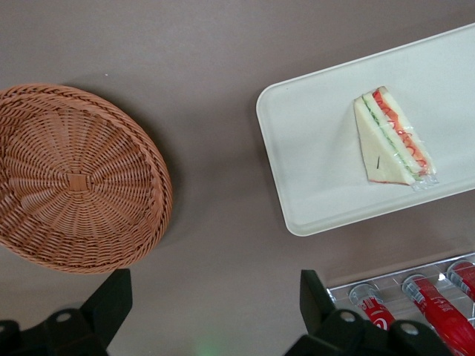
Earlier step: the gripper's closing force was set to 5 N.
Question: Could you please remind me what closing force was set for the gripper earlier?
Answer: The closing force was set to 5 N.

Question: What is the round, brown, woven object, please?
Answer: A wicker basket.

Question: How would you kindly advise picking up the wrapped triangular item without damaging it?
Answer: Grip it gently by its sides, using light force so that the soft bread isn't squashed.

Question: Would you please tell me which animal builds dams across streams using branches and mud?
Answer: Beavers build dams across streams using branches and mud.

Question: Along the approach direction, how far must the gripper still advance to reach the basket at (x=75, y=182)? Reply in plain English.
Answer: The axial distance from the jaws to the basket at (x=75, y=182) is 28.6cm.

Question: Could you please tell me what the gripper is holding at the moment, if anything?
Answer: The gripper doesn't appear to be holding anything.

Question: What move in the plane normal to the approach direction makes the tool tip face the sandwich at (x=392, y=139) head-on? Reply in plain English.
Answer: Getting the TCP in line with the sandwich at (x=392, y=139) takes 22.4cm to the right and 7.1cm up.

